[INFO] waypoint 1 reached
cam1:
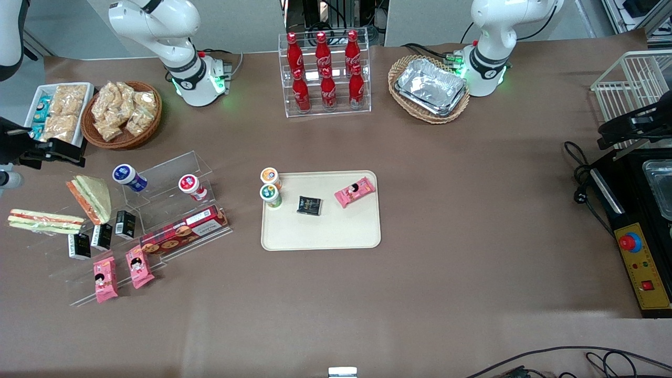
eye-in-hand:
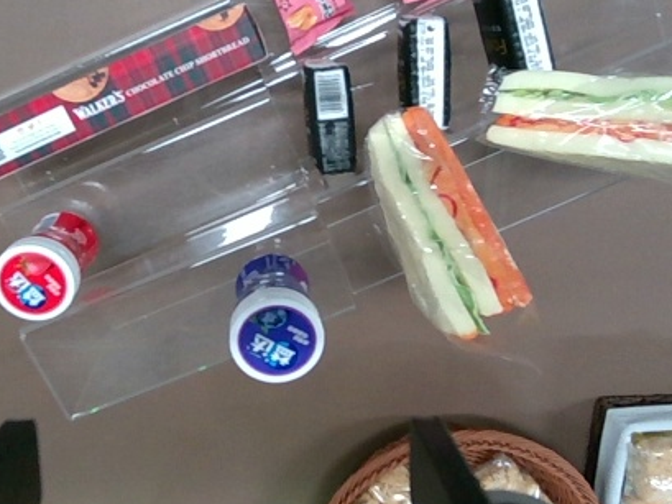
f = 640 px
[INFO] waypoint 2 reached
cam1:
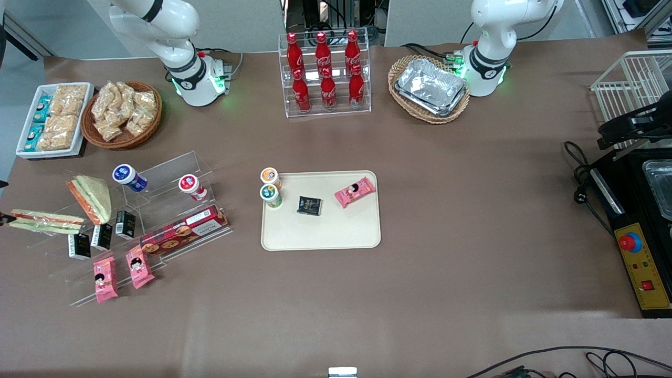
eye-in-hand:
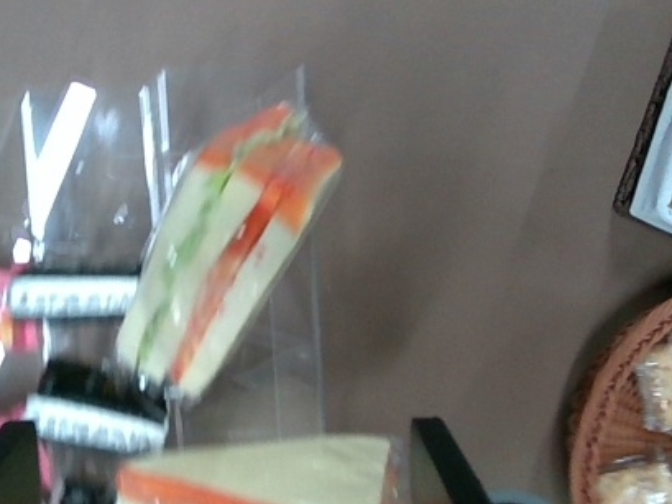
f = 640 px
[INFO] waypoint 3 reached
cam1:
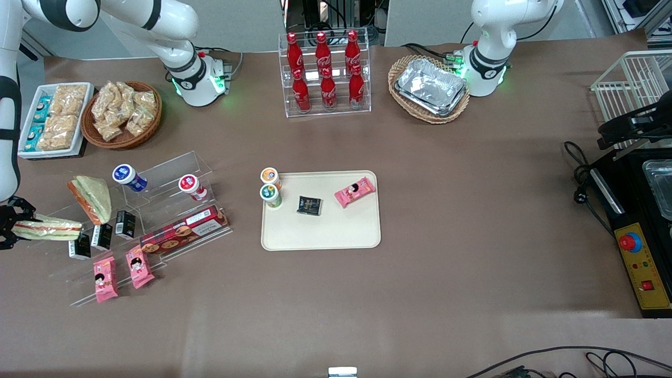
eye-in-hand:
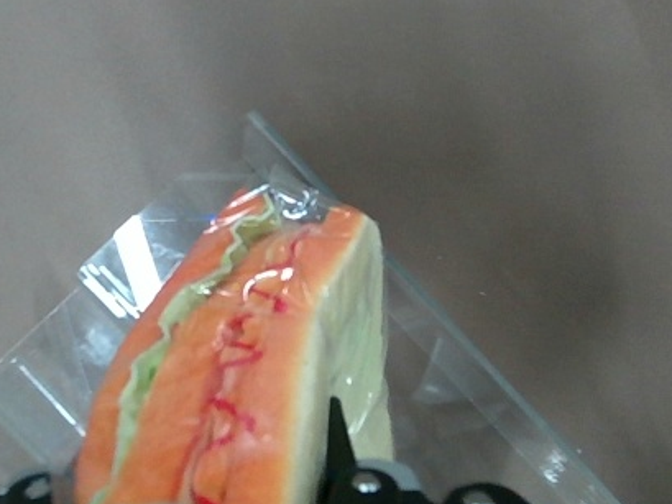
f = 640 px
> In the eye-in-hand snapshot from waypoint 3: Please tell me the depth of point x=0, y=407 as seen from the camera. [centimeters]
33.9 cm
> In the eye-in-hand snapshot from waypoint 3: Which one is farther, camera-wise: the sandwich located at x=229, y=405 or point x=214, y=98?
point x=214, y=98
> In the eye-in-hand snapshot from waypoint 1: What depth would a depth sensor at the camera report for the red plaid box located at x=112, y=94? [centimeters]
42.8 cm
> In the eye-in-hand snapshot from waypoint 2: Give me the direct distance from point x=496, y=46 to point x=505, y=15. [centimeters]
2.5 cm
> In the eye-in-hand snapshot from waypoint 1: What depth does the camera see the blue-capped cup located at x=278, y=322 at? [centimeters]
36.4 cm
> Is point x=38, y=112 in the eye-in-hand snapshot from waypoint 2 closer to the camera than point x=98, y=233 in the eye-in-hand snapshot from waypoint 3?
no
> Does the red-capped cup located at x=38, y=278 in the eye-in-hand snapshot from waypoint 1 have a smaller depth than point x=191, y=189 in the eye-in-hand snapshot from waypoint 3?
no
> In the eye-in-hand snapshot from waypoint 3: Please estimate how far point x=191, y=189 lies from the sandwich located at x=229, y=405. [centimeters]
24.3 cm
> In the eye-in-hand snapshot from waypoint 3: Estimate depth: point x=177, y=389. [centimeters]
12.0 cm
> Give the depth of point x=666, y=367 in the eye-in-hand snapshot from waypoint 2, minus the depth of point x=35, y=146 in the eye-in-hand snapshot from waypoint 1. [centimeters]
8.8 cm
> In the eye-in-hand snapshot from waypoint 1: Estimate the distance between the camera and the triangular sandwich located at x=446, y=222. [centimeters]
37.8 cm
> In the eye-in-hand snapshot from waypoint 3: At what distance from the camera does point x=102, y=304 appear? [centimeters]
34.2 cm
